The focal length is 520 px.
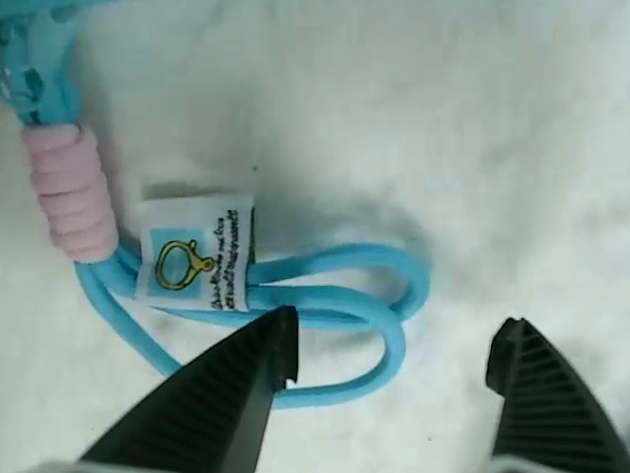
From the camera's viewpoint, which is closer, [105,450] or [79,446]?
[105,450]

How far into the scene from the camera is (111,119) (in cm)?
12.2

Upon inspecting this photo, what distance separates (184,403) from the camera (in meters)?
0.096

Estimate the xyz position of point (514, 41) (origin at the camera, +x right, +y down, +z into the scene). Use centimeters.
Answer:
(4.0, -3.9, 10.5)

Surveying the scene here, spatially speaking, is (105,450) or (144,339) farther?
(144,339)

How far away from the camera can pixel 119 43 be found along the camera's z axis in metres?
0.114

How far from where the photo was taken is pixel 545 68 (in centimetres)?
10.6

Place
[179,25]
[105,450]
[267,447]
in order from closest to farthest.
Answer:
[105,450], [179,25], [267,447]

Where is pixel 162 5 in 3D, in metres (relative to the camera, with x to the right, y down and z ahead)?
(-0.032, -0.048, 0.110)

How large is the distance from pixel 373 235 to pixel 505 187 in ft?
0.107

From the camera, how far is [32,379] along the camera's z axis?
0.165 meters

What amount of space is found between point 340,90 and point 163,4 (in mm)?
41

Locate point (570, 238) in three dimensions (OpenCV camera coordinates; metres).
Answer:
(0.061, 0.000, 0.122)

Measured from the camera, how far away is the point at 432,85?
0.363ft

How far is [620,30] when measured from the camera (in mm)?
102

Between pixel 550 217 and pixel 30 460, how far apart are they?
0.187 m

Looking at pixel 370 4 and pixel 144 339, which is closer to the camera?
pixel 370 4

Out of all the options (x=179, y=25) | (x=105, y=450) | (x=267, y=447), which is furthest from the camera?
(x=267, y=447)

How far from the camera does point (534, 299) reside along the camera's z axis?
0.430ft

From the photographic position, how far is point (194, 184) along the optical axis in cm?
12.7

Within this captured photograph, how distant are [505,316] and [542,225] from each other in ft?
0.088

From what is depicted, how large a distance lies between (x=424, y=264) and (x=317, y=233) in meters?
0.028

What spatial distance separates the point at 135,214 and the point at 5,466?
123mm
